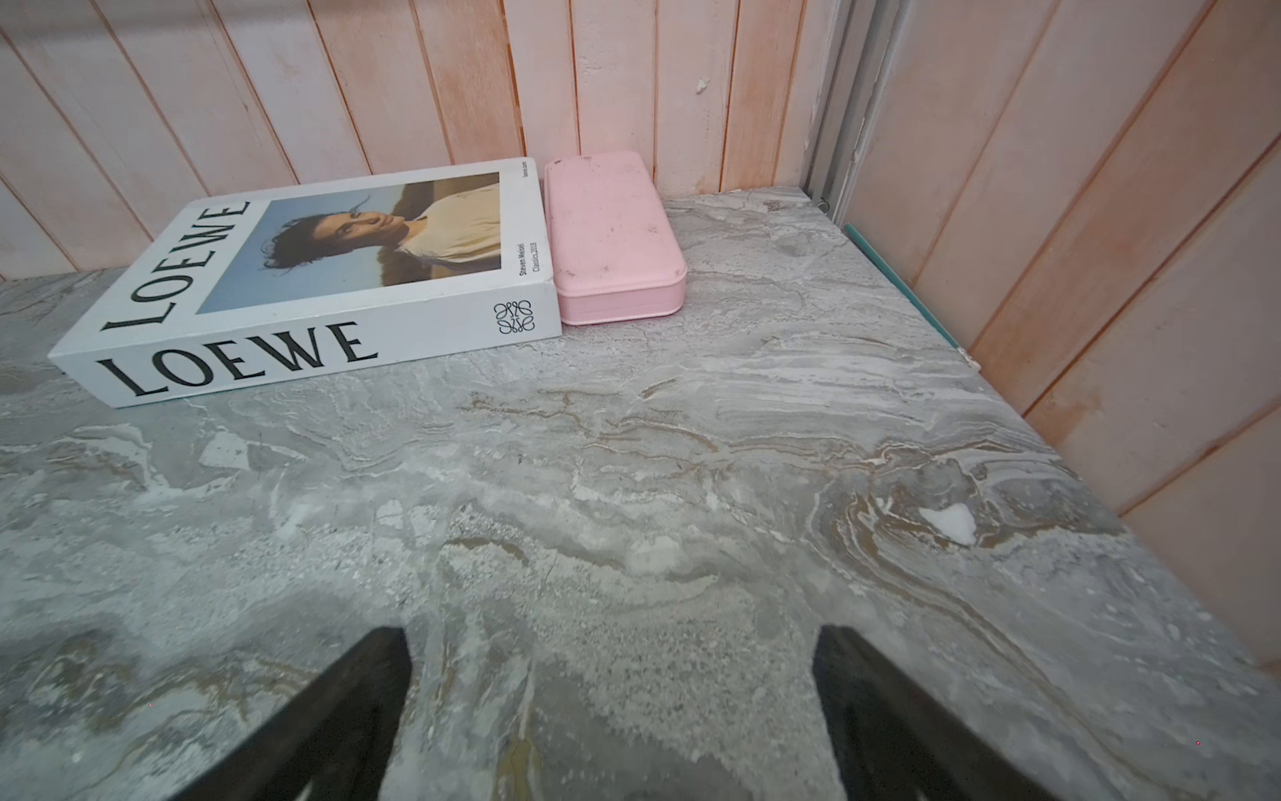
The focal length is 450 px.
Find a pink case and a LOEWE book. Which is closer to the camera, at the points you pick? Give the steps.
Pink case: pixel (609, 235), depth ≈ 30.8 cm
LOEWE book: pixel (311, 278), depth ≈ 27.6 cm
Depths: 27.6 < 30.8
Closer to the camera: LOEWE book
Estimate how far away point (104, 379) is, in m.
0.253
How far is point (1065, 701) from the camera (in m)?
0.154
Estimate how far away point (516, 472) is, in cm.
22.5
